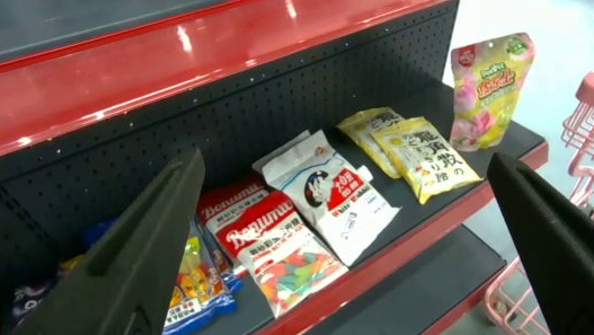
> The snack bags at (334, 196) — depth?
60.5 centimetres
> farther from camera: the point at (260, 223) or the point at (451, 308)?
the point at (451, 308)
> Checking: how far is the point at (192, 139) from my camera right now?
63.4 centimetres
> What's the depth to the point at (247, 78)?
63.3 centimetres
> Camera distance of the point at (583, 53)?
200.5 centimetres
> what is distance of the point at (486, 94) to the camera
65.3 centimetres
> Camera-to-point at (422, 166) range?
65.8 centimetres
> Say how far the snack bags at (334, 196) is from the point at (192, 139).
25.7 centimetres
